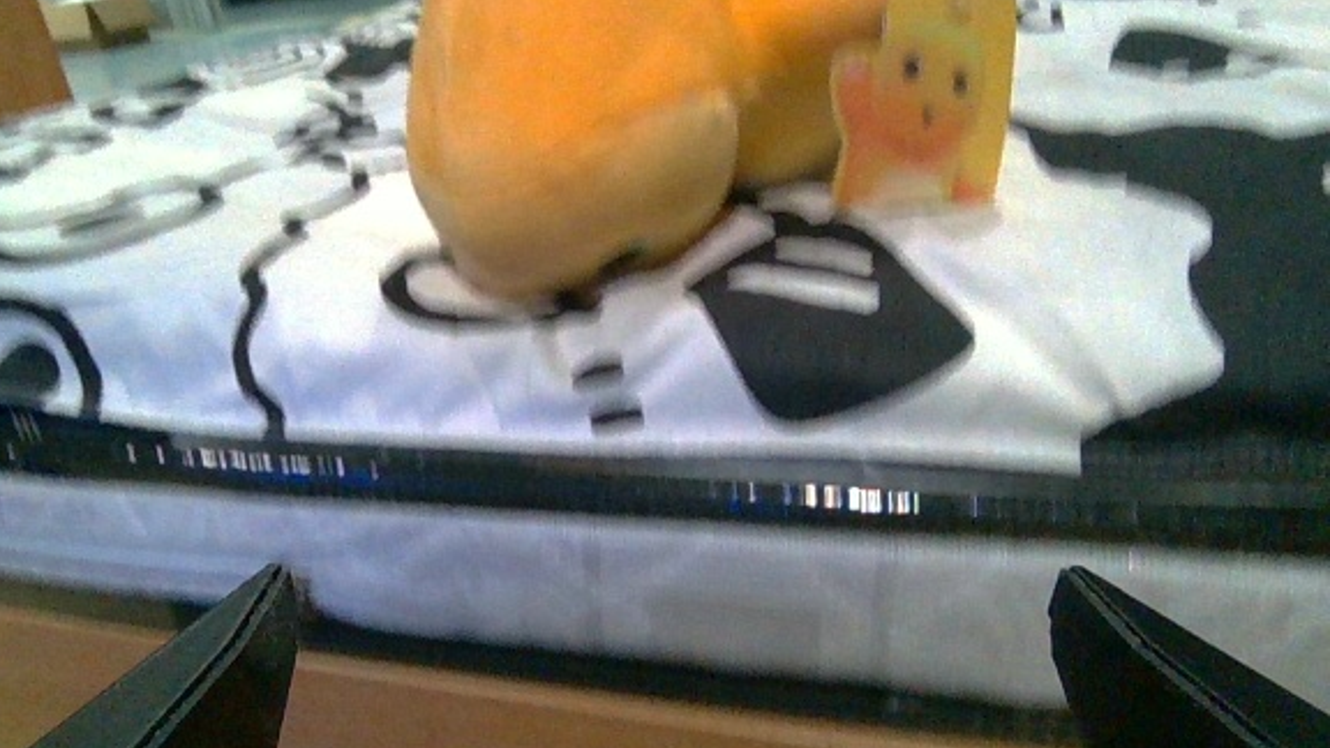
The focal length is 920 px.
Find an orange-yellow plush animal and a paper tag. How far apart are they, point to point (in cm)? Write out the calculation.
Orange-yellow plush animal: at (640, 15), depth: about 26.7 cm
Paper tag: at (922, 98), depth: about 28.5 cm
Gap in the image plane: about 9.1 cm
Depth gap = 28.5 - 26.7 = 1.8 cm
Straight-line distance = sqrt(gap in the image plane^2 + depth gap^2) = sqrt(9.1^2 + 1.8^2) = 9.3 cm
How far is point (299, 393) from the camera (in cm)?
29.9
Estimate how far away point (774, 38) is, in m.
0.293
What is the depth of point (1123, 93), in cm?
39.5
